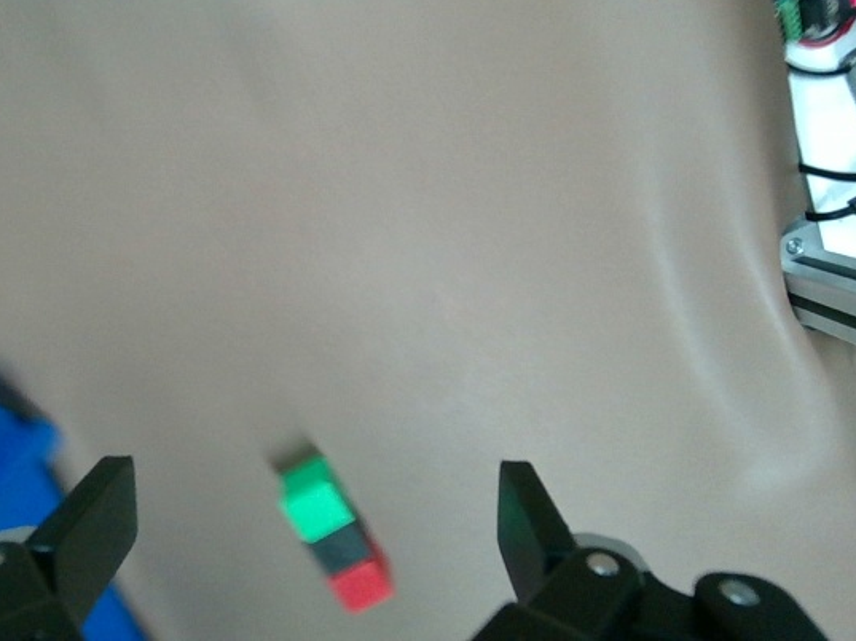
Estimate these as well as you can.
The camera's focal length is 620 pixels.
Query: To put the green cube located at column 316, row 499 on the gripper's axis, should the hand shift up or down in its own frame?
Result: down
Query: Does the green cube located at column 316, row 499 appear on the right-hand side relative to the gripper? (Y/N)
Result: N.
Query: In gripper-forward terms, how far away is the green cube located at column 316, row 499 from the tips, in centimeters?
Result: 25.3
